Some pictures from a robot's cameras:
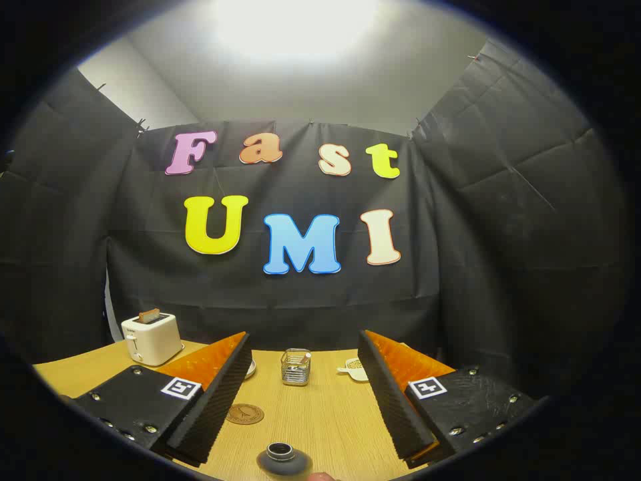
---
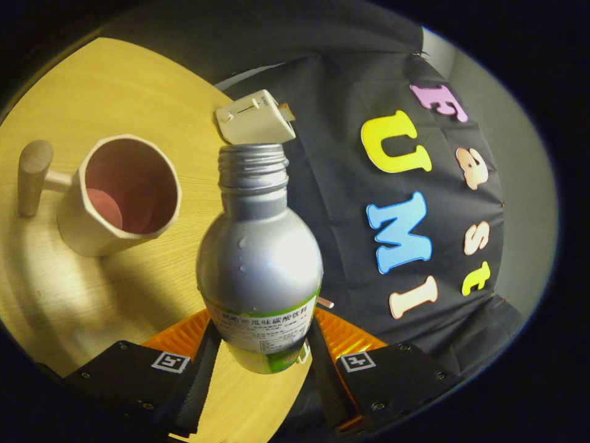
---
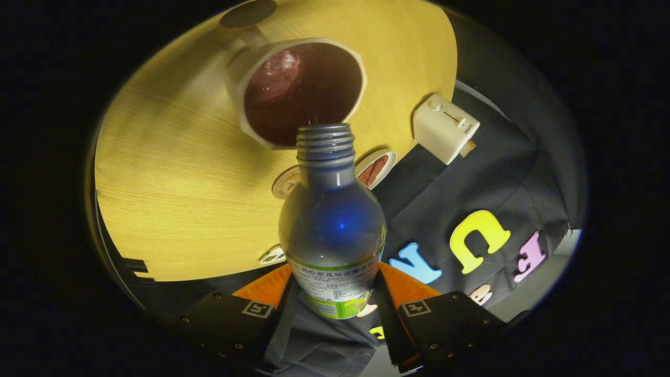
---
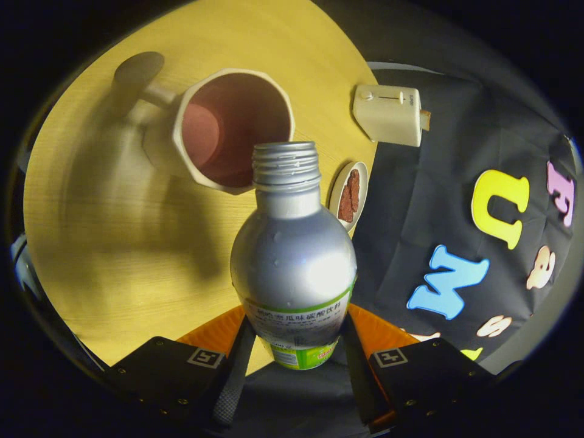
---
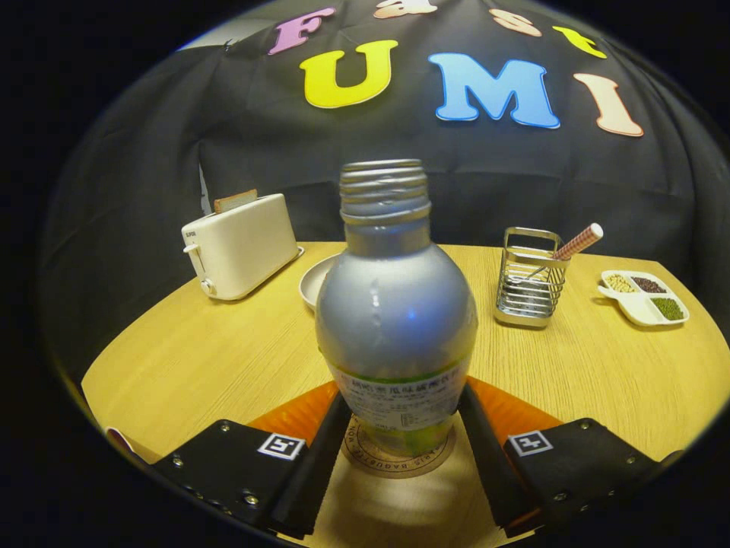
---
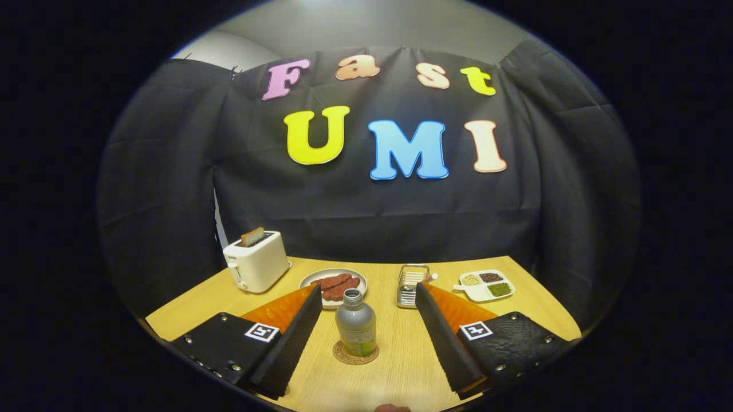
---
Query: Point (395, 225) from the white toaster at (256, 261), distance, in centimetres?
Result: My estimate is 51.3 centimetres.
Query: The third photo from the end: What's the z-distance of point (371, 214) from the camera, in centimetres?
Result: 70.5 centimetres, roughly.
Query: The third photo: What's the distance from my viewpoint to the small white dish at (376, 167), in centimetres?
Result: About 49.6 centimetres.
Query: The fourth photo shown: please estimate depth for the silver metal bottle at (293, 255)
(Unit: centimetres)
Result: It's roughly 7.6 centimetres from the lens.
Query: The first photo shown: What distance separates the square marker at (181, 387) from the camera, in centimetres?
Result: Looks like 5.7 centimetres.
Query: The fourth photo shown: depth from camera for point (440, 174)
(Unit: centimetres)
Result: Somewhere near 56.3 centimetres.
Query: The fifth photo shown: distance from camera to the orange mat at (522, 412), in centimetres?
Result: 7.9 centimetres.
